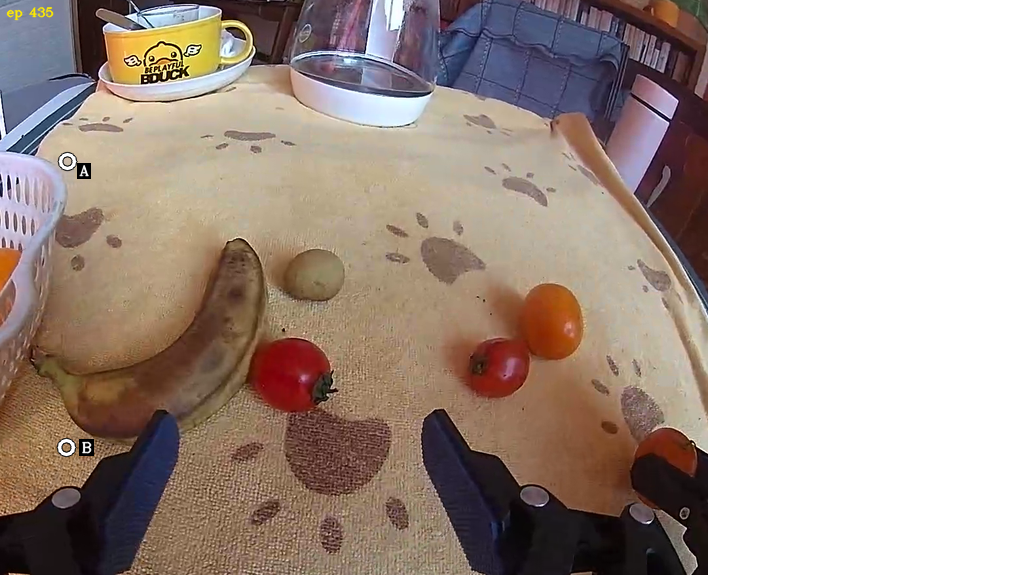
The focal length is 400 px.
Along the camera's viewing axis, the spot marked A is two hundred forty millimetres out.
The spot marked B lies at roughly one hundred nineteen millimetres from the camera.
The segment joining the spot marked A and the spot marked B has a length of two hundred twenty-eight millimetres.
